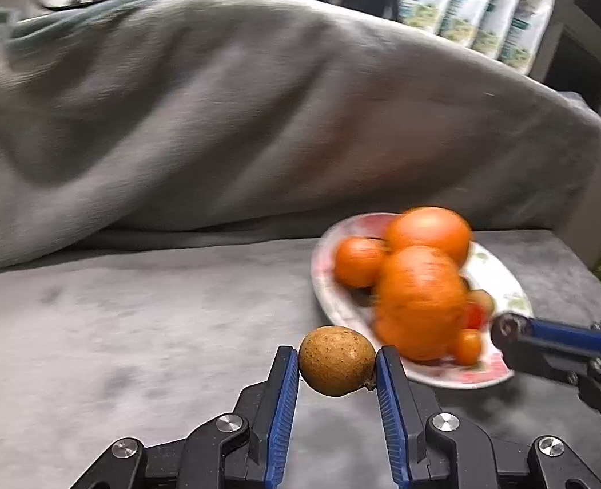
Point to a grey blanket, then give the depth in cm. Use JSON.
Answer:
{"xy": [201, 114], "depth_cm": 21.9}

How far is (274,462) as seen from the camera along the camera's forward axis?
0.071 m

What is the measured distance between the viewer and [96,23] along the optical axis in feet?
0.508

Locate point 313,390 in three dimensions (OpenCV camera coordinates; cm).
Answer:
(0.6, 8.7, 19.8)

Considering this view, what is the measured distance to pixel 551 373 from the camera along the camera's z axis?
0.397 ft

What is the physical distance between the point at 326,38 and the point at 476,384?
0.804 feet

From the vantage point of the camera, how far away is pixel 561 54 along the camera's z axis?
103.0cm

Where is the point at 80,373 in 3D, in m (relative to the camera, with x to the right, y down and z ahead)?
(-0.138, 0.075, 0.175)

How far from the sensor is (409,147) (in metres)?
0.284

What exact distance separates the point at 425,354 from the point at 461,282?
4.9 centimetres

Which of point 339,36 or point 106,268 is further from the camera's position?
point 106,268

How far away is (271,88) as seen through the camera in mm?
221

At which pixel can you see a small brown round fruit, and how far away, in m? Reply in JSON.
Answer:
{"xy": [335, 359], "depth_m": 0.113}

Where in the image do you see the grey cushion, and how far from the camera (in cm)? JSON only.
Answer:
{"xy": [58, 372], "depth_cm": 17.0}

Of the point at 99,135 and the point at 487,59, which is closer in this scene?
the point at 99,135

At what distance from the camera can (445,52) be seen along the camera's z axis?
0.800 ft

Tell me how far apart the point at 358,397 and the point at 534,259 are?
30.3 cm

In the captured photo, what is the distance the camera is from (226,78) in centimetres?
21.4

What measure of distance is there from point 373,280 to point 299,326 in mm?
59

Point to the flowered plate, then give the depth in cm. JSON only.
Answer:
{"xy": [464, 377], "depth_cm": 19.0}
